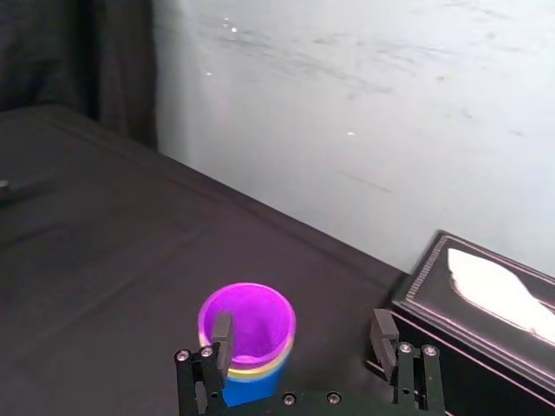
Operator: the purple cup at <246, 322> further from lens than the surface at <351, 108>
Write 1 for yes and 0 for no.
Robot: 0
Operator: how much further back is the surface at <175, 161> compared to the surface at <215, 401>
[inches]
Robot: Taking the surface at <215, 401> as the reference, the surface at <175, 161> is farther away by 18.9 in.
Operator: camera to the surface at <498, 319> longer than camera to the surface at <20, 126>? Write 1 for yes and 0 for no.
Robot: 0
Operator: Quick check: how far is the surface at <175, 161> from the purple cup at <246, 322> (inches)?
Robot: Measured in 3D, the distance from the surface at <175, 161> to the purple cup at <246, 322> is 16.4 in.
